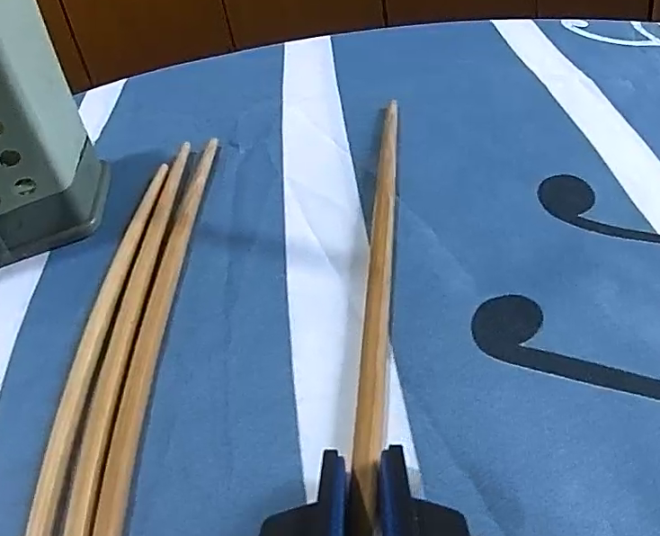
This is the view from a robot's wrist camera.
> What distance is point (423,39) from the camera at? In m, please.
I'd say 0.310 m.
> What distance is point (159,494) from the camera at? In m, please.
I'd say 0.130 m.
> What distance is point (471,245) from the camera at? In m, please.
I'd say 0.179 m.
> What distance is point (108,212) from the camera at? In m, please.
I'd say 0.226 m.
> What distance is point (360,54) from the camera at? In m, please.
I'd say 0.302 m.
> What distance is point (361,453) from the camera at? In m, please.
I'd say 0.127 m.
